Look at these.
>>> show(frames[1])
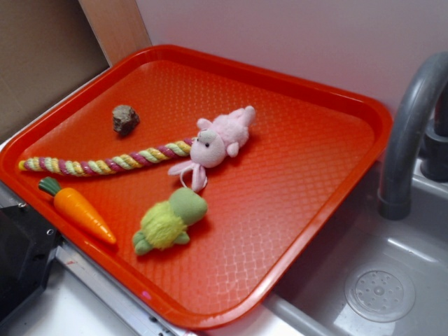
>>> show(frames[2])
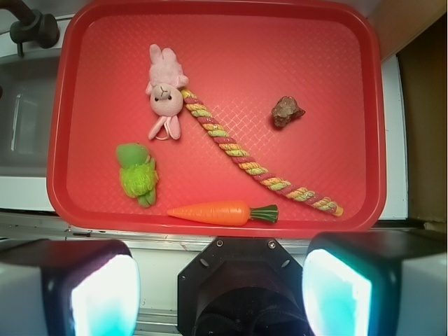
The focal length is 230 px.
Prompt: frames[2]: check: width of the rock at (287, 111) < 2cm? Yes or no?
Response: no

